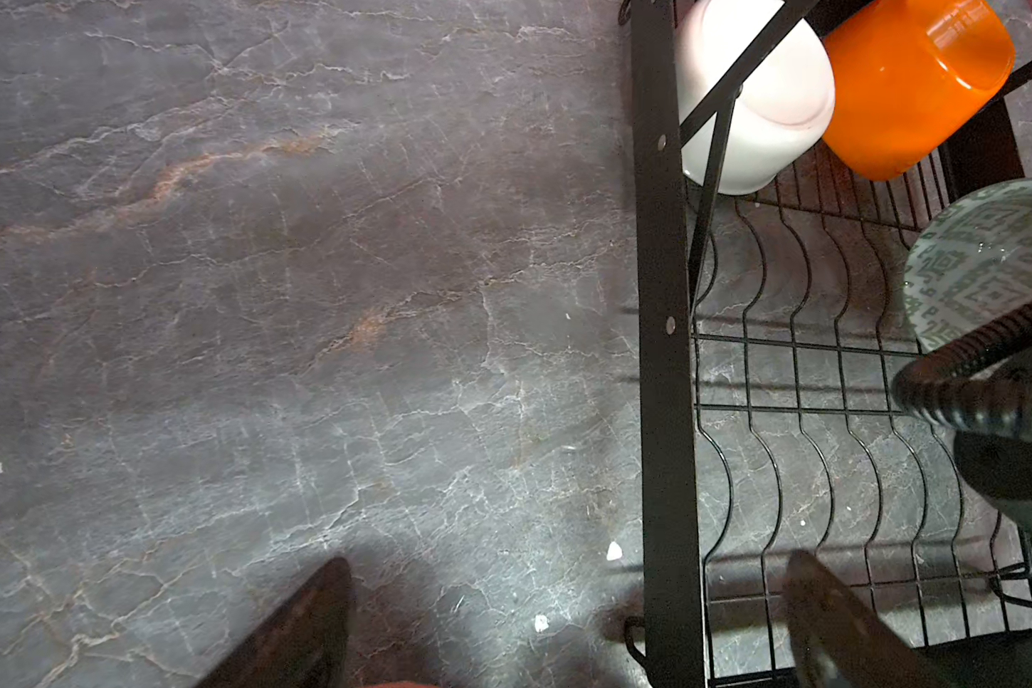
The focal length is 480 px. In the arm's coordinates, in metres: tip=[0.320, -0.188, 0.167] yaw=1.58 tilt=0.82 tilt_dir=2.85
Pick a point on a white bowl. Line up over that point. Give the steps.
White bowl: pixel (785, 106)
Spot straight below the gripper: (467, 516)
Error right in the image ~ 0.153 m
Error up in the image ~ 0.199 m
Image right, in the arm's axes = (cos(yaw), sin(yaw)) = (cos(1.58), sin(1.58)) = (-0.009, 1.000)
Image up, in the arm's axes = (-sin(yaw), cos(yaw)) = (-1.000, -0.009)
Move = error right * image right + error up * image up = 0.153 * (-0.009, 1.000) + 0.199 * (-1.000, -0.009) = (-0.200, 0.151) m
Goal = tip + move = (0.320, -0.188) + (-0.200, 0.151) = (0.120, -0.037) m
Distance to move = sqrt((-0.200)**2 + 0.151**2) = 0.251 m
Lined up already (within 0.02 m)? 0.251 >= 0.02, so no
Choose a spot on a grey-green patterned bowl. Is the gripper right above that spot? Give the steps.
Grey-green patterned bowl: pixel (1027, 233)
Spot straight below the gripper: (467, 516)
Error right in the image ~ 0.319 m
Error up in the image ~ 0.147 m
Image right, in the arm's axes = (cos(yaw), sin(yaw)) = (cos(1.58), sin(1.58)) = (-0.009, 1.000)
Image up, in the arm's axes = (-sin(yaw), cos(yaw)) = (-1.000, -0.009)
Move = error right * image right + error up * image up = 0.319 * (-0.009, 1.000) + 0.147 * (-1.000, -0.009) = (-0.150, 0.318) m
Goal = tip + move = (0.320, -0.188) + (-0.150, 0.318) = (0.170, 0.130) m
Distance to move = sqrt((-0.150)**2 + 0.318**2) = 0.352 m
Lined up (within 0.02 m)? 0.352 >= 0.02, so no
